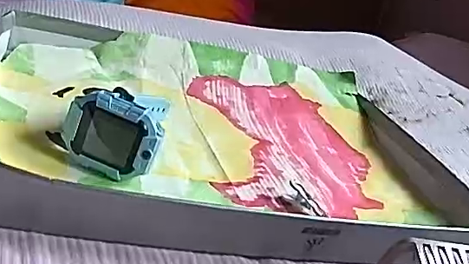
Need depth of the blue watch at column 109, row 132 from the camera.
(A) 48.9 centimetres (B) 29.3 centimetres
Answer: (B) 29.3 centimetres
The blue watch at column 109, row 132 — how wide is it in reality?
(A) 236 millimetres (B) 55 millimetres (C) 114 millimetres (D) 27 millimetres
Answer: (B) 55 millimetres
